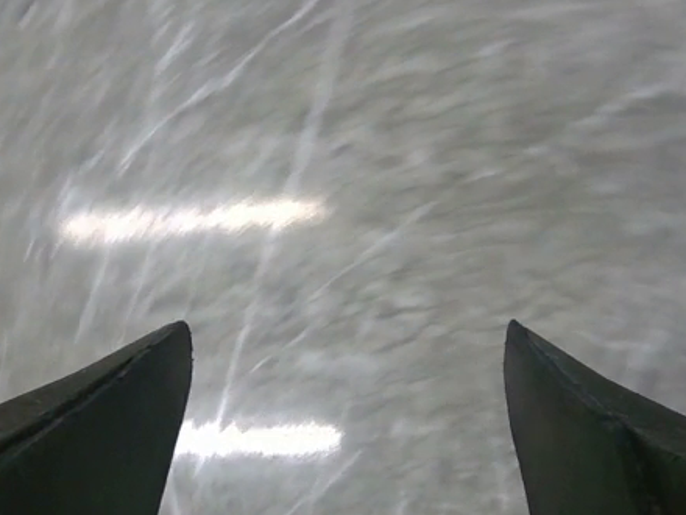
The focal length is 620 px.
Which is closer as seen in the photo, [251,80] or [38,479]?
[38,479]

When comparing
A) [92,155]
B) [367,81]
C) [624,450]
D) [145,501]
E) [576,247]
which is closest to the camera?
[624,450]

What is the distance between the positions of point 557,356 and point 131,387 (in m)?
0.082

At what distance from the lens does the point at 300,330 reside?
1.251ft

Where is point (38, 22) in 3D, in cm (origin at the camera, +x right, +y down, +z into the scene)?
(-20.5, -15.8, 41.9)

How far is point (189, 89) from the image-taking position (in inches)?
15.69

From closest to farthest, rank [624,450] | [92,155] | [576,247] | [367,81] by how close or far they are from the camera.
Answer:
[624,450]
[576,247]
[367,81]
[92,155]

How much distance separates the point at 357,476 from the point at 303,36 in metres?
0.275

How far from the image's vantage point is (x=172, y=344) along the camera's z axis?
140 millimetres

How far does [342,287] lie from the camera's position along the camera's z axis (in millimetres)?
378

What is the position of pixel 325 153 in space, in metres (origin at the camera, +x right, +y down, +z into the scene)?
(-0.011, -0.064, 0.382)

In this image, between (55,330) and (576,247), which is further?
(55,330)

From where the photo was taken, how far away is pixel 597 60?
13.98 inches

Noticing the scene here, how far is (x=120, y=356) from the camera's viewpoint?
4.85 inches

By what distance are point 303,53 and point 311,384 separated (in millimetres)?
206

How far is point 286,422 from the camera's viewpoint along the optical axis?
381 mm

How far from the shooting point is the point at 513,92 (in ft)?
1.191

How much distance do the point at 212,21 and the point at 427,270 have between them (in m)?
0.211

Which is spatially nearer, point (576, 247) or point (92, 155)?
point (576, 247)

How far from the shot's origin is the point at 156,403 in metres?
0.128

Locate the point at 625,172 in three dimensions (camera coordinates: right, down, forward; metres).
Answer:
(0.165, -0.049, 0.350)

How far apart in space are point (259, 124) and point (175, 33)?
0.084m

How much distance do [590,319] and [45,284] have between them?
0.347m
